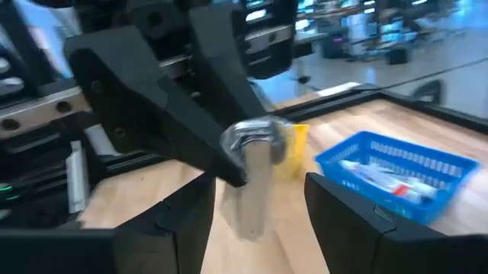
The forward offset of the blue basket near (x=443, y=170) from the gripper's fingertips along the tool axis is 0.181 meters.
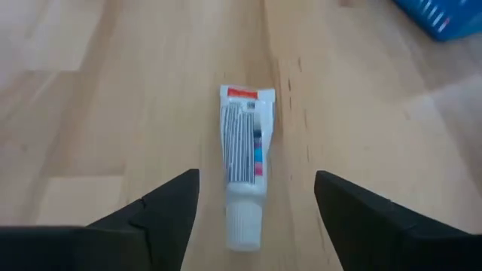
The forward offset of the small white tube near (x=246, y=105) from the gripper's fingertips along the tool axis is 0.054 meters.
